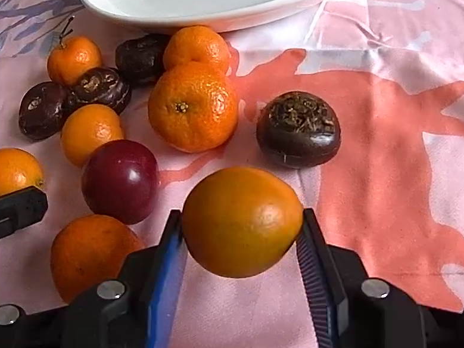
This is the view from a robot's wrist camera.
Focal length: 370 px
Would you mind estimating how wide the large orange at [241, 221] is in centimetres?
Answer:
Looks like 3.4 cm.
distance from camera to the large orange at [241, 221] in centimetres?
Answer:
The camera is 10.2 cm from the large orange at [241, 221].
